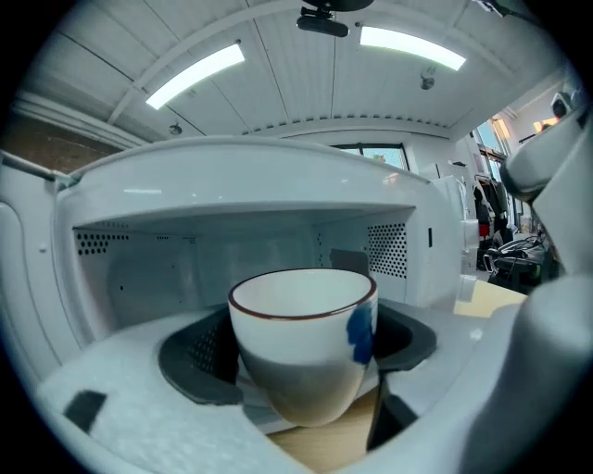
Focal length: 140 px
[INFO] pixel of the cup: (299, 342)
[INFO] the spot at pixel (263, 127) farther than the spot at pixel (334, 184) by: 223.6 cm
